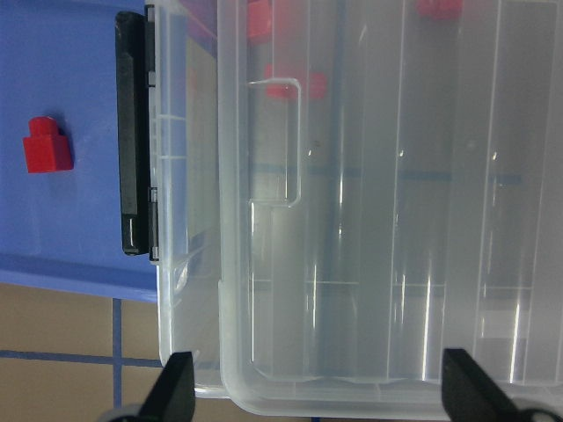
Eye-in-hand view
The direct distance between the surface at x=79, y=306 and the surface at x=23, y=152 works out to 183 mm.
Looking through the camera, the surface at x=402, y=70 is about 423 mm away.
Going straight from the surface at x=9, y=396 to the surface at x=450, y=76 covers 630 mm.
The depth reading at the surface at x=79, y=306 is 471 mm.
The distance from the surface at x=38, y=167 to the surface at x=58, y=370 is 246 mm.
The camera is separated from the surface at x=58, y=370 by 486 mm.
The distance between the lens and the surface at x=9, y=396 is 494 mm.
